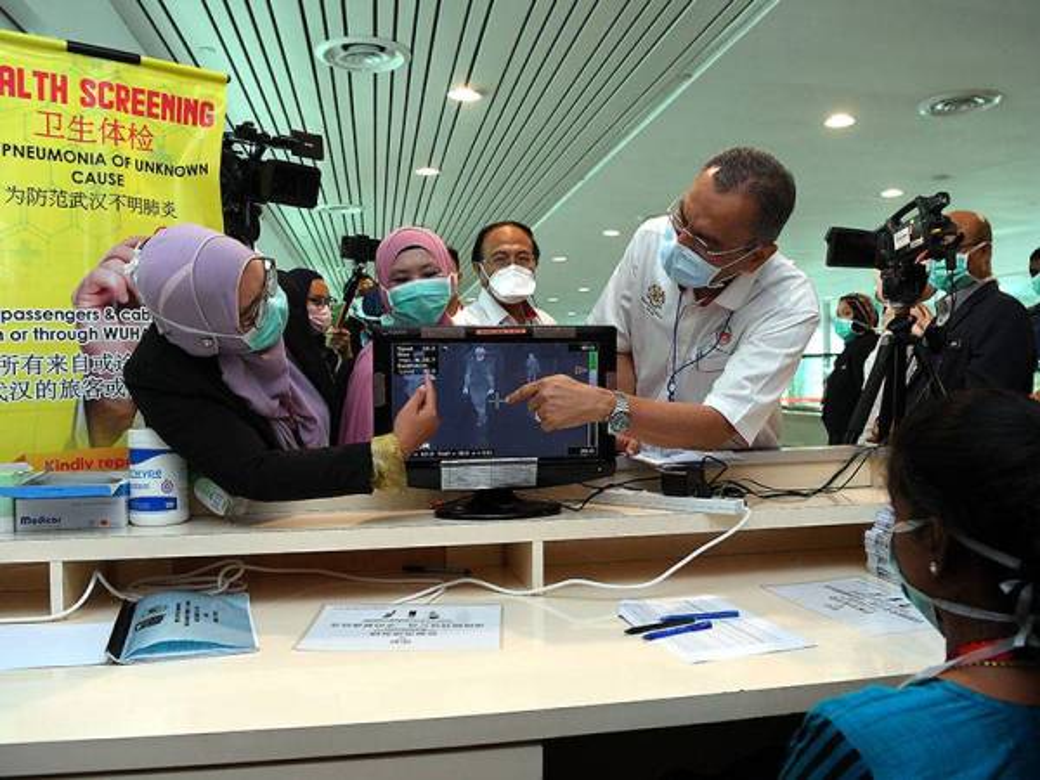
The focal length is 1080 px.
The monitor stand @ <494, 507> — real length? Answer: A ruler laid along the monitor stand @ <494, 507> would read about 0.22 m.
Can you estimate how wide the computer monitor @ <486, 415> actually is? Answer: The computer monitor @ <486, 415> measures 0.43 m across.
How far off is the white paper on desk @ <404, 628> from whoever took this picture? Answer: Measured from the camera, the white paper on desk @ <404, 628> is 1.69 m away.
Tell me the width of the video camera @ <900, 247> in the real world. Answer: In reality, the video camera @ <900, 247> is 0.18 m wide.
Measure the white paper on desk @ <404, 628> for me, longest side. Answer: Taking its longest dimension, the white paper on desk @ <404, 628> measures about 0.30 m.
